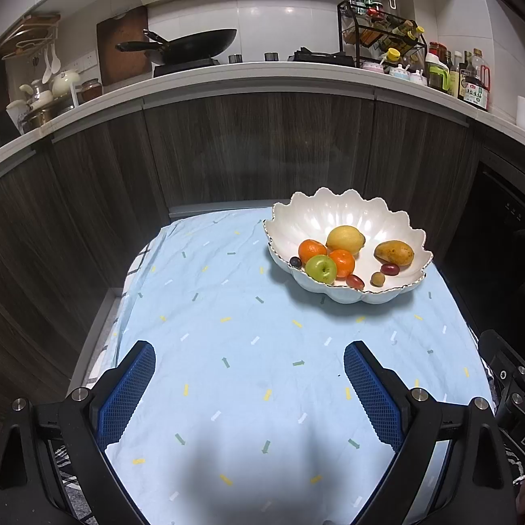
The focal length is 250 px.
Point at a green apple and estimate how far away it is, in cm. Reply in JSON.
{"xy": [321, 268], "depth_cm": 33.9}
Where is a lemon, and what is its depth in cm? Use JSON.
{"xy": [345, 238], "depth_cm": 37.7}
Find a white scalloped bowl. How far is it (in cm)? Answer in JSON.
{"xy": [333, 218], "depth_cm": 47.3}
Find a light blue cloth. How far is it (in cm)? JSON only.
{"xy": [244, 343], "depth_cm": 31.6}
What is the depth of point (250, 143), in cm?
56.8
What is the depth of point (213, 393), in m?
0.267
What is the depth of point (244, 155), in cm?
59.2
